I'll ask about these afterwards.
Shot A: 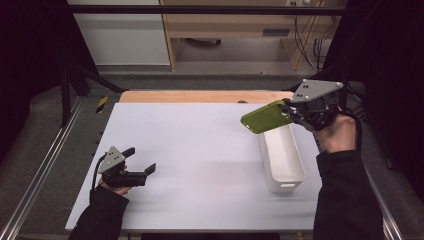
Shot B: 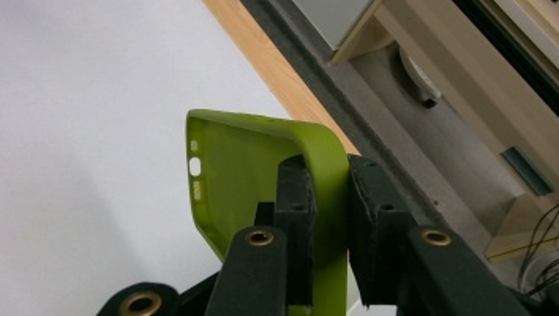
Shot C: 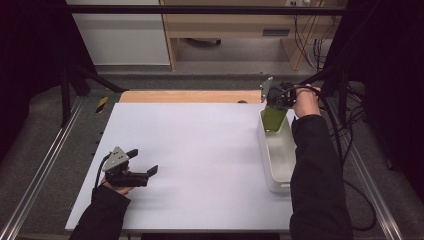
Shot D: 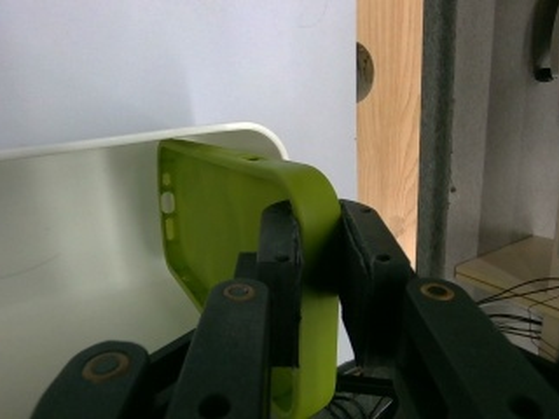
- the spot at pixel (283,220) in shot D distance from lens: 9.2 cm
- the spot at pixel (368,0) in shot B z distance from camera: 142.2 cm
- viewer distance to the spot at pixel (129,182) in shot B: 37.1 cm
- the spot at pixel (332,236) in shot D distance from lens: 9.4 cm
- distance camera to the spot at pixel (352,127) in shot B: 156.8 cm
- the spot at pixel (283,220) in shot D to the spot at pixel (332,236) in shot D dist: 1.3 cm
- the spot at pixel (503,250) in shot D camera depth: 157.8 cm
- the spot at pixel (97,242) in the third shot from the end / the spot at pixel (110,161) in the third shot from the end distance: 8.8 cm
